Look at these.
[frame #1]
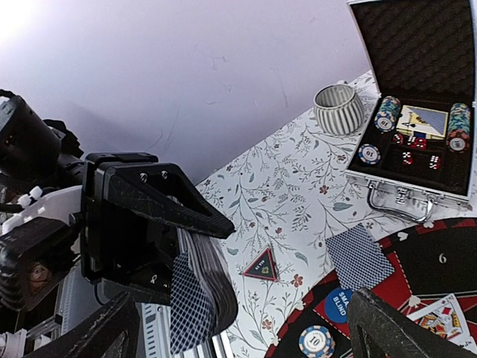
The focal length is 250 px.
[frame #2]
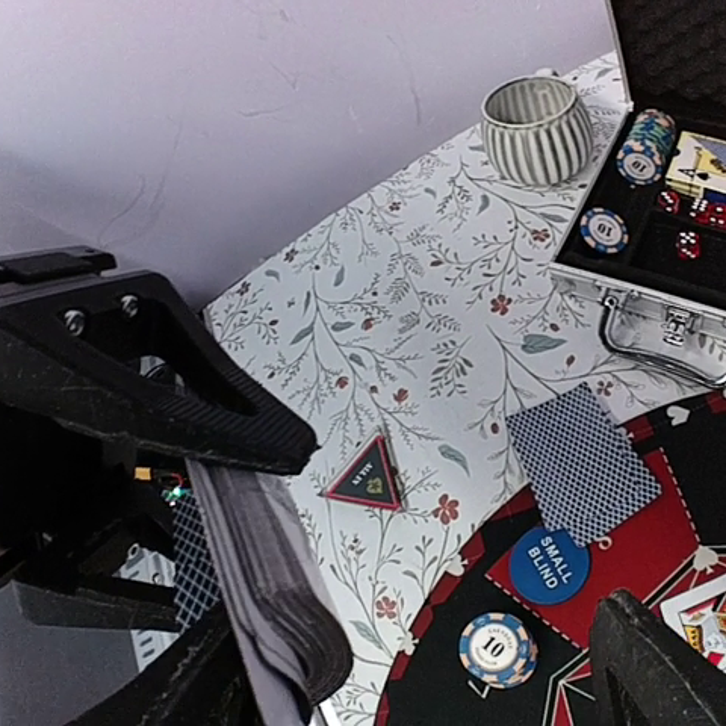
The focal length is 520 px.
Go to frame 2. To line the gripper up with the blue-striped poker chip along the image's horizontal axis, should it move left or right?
Right.

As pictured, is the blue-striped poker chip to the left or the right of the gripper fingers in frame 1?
Right.

